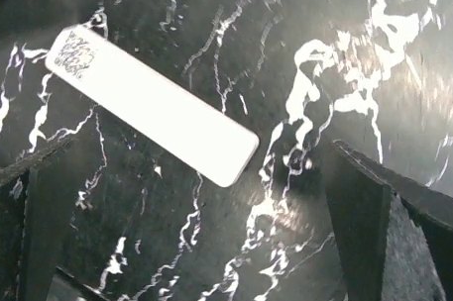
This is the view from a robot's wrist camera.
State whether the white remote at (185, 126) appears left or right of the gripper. Left.
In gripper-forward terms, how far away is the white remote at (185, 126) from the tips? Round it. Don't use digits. Seven centimetres.
